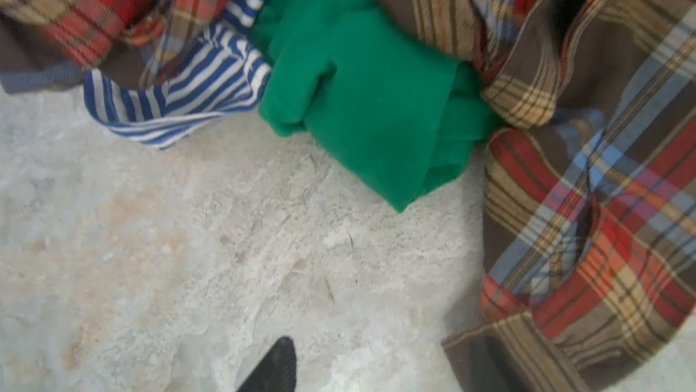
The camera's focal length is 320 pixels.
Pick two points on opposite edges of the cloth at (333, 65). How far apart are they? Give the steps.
Actual size ≈ 12.9 cm
Endpoints: (263, 6), (460, 173)
Apparent size = sqrt((460 - 263)^2 + (173 - 6)^2) = 258 px
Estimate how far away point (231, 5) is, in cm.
15.8
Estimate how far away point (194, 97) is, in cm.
17.1
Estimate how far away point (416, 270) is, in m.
0.19
